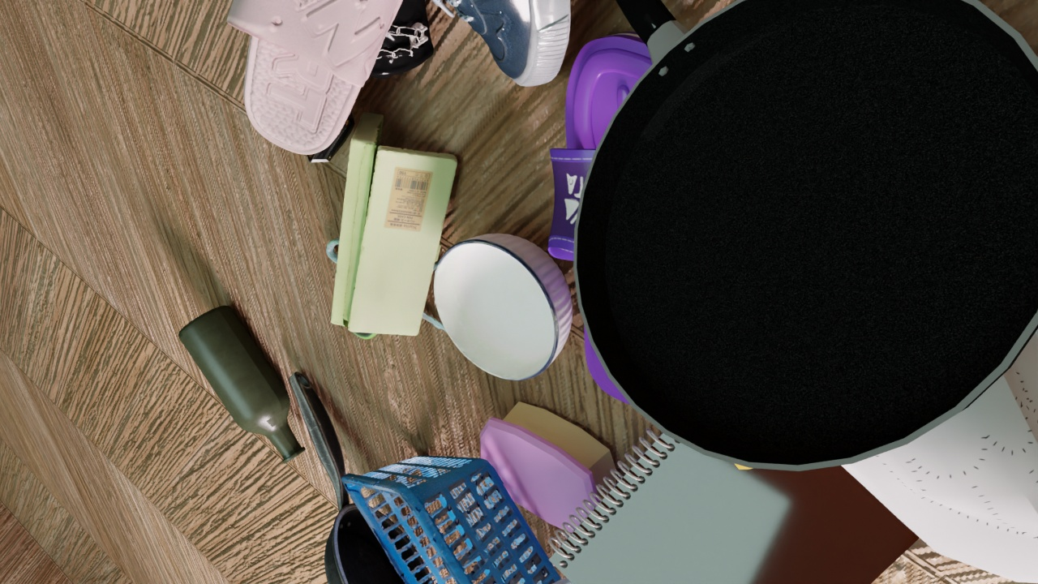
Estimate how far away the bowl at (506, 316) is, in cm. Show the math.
Edges: (423, 315), (572, 315)
Actual span across the view ≈ 11.7 cm
Apparent span = 572 − 423 = 149 px
Focal length ≈ 740 px
Depth = focal length × actual span ÷ apparent span = 740 × 11.7 ÷ 149 = 58.1 cm
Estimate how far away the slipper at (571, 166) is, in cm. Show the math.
Edges: (622, 34), (596, 383)
Actual span across the view ≈ 23.3 cm
Apparent span = √((622 − 596)² + (383 − 34)²) = 350 px
Depth = focal length × actual span ÷ apparent span = 740 × 23.3 ÷ 350 = 49.3 cm
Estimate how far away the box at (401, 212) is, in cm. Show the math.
Edges: (380, 115), (338, 326)
Actual span across the view ≈ 19.1 cm
Apparent span = √((380 − 338)² + (326 − 115)²) = 215 px
Depth = focal length × actual span ÷ apparent span = 740 × 19.1 ÷ 215 = 65.7 cm
